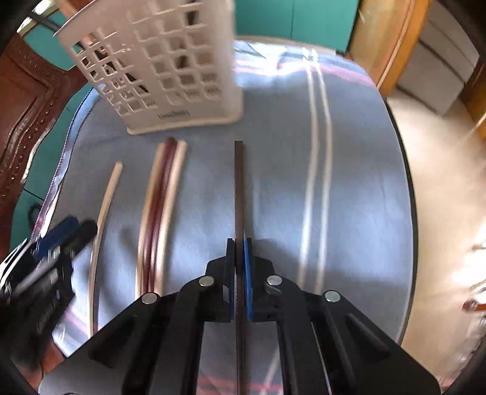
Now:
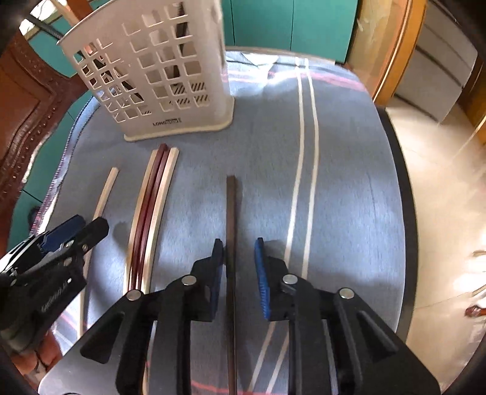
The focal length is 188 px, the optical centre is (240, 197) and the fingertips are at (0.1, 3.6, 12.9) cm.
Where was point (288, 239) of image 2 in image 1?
[304, 237]
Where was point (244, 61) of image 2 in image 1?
[250, 51]
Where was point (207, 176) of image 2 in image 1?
[219, 172]
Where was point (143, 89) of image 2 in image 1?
[149, 80]
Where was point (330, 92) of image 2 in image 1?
[341, 87]
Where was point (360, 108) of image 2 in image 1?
[370, 103]
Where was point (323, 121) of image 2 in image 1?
[336, 117]
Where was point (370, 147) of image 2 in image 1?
[380, 143]
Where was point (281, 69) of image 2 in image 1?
[288, 60]
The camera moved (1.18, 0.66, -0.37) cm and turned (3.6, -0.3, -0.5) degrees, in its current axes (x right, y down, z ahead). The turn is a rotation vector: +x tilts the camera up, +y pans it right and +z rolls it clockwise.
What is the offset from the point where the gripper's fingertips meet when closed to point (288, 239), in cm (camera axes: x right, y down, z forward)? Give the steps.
Match in image 1: (304, 237)
Lens distortion: too large to triangulate
Depth by eye ~ 12.7 cm
Right of the camera ~ 3.4 cm
Down from the camera ~ 3.0 cm
From the fingertips = (right, down, depth) - fingertips = (3.4, 3.0, 12.7) - (0.1, 3.6, 12.9) = (3.3, -0.6, -0.2) cm
Is that point where the fingertips would close? maybe
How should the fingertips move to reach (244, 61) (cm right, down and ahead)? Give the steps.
Match in image 1: (250, 51)
Lens distortion: too large to triangulate
Depth by eye ~ 21.6 cm
Right of the camera ~ 0.6 cm
Down from the camera ~ -19.3 cm
From the fingertips = (right, down, depth) - fingertips = (0.6, -19.3, 21.6) - (0.1, 3.6, 12.9) = (0.5, -22.9, 8.7) cm
Is that point where the fingertips would close? no
